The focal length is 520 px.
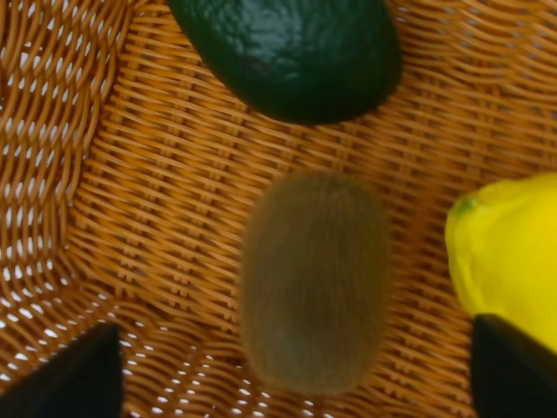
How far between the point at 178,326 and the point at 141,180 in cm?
6.7

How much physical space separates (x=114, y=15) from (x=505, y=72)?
0.530 feet

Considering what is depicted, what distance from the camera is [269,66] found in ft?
0.544

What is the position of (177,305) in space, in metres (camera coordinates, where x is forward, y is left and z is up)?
(0.236, 0.045, -0.041)

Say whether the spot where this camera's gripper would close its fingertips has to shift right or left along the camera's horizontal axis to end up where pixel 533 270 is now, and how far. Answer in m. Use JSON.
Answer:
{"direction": "right", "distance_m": 0.069}

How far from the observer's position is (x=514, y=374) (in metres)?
0.097

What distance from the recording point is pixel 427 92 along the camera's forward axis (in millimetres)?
220

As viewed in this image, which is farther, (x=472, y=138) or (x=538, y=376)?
(x=472, y=138)

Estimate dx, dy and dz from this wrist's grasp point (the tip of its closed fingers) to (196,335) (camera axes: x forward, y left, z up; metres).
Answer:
(0.107, 0.039, -0.022)

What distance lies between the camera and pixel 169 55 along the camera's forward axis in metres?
0.230

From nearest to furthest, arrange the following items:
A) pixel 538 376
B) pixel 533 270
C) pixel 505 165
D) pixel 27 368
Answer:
1. pixel 538 376
2. pixel 533 270
3. pixel 27 368
4. pixel 505 165

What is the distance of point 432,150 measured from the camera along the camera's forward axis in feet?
0.720

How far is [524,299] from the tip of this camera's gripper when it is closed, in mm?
76

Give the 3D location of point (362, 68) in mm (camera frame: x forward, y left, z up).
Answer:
(168, -28, 46)

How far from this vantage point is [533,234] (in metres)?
0.153

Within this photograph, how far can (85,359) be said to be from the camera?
0.100 m

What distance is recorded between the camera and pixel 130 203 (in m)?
0.237

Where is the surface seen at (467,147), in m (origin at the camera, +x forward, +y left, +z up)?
(0.217, -0.079, 0.027)

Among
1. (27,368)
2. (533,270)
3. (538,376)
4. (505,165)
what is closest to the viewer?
(538,376)

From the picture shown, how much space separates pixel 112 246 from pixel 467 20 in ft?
0.583

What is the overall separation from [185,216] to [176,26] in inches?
3.27

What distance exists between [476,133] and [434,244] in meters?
0.048

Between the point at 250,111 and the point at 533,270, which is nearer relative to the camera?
the point at 533,270

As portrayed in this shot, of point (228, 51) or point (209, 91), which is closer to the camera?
point (228, 51)

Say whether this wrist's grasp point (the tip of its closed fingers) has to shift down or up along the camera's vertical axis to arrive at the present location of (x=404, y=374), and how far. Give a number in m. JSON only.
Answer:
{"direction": "down", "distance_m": 0.036}

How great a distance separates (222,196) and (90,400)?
13.6 cm

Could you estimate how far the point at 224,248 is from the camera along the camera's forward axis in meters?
0.229
